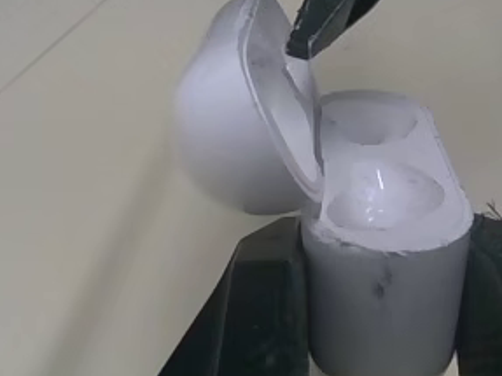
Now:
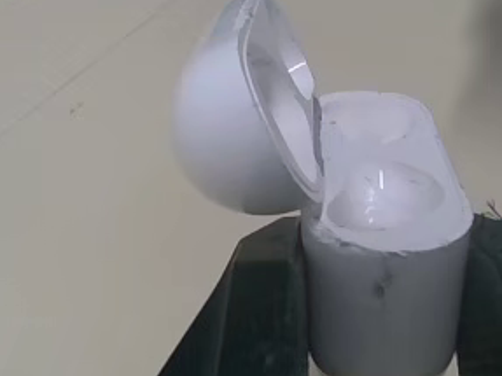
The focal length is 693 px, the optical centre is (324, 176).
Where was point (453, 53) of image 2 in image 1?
hidden
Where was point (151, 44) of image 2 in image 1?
[4, 120]
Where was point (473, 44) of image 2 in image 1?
hidden
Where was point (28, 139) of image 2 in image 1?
out of view
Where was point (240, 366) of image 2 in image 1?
on the gripper
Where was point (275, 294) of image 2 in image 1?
on the gripper
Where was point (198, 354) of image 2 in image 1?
on the gripper
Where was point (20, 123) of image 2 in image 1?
out of view
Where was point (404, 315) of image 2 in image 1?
on the gripper
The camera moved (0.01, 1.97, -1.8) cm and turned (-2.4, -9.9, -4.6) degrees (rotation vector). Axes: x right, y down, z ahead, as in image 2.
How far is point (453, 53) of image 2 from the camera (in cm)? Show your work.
In image 1: hidden, so can't triangulate
Depth ≈ 32.3 cm
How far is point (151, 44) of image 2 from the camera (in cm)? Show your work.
In image 1: (4, 120)
Lens distortion: small
With the camera's turn undone = (4, 120) rotated by (2.4, 9.9, 4.6) degrees = (145, 75)
Shift in y = 75 - 44 = 31 px
Pixels from centre = 75 - 176 = -101 px
Depth = (focal length * move down - pixels from centre * move ahead) / shift = (693 * 1.97 - (-101) * (-1.8)) / 31 = (1365.21 - 181.8) / 31 = 1183.41 / 31 = 38.2 cm
